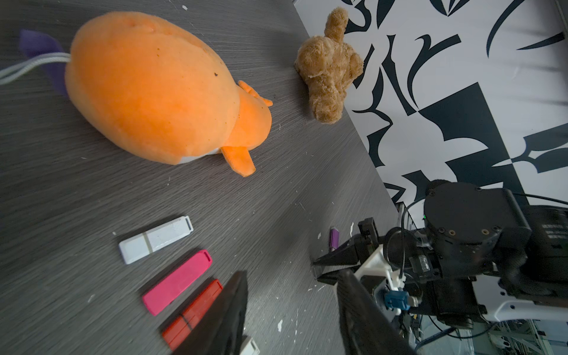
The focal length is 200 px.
What are the camera-frame x, y, z coordinates of the orange plush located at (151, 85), in centimetres? The axes are x right, y down, z forward.
-9.1, -5.2, 13.0
camera frame is x right, y down, z forward. where is the pink drive, in centimetres?
-10.7, 9.7, 16.2
